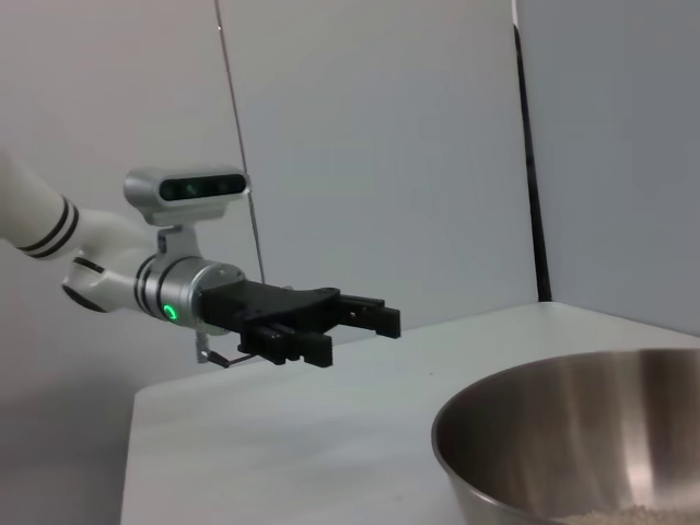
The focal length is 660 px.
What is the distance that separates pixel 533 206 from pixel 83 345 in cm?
65.5

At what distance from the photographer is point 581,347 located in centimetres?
77.5

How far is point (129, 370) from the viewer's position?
2.764ft

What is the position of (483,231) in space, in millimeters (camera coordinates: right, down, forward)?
(186, -48, 975)

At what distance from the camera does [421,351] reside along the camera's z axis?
84.0cm

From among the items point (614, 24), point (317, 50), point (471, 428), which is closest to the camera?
point (471, 428)

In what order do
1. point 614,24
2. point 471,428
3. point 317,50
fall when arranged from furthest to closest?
point 317,50, point 614,24, point 471,428

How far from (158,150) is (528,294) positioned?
1.883ft

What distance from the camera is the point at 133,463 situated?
0.604 metres

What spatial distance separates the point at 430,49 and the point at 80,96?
45.1cm

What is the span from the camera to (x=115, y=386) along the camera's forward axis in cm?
83.9

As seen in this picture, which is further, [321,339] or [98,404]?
[98,404]

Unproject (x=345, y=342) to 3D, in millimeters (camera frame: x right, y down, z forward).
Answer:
(-17, 111, 931)

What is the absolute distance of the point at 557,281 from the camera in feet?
3.299

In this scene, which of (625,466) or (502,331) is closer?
(625,466)

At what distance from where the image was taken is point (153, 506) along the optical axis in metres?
0.513

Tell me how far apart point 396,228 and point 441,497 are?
509 millimetres

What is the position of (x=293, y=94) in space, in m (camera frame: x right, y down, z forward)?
(-0.082, -0.219, 0.858)

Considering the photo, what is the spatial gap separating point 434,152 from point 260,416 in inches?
17.77

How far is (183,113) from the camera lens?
0.822 metres

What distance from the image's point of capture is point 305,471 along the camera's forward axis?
21.13 inches

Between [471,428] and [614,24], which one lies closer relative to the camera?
[471,428]

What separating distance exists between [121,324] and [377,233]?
0.356m
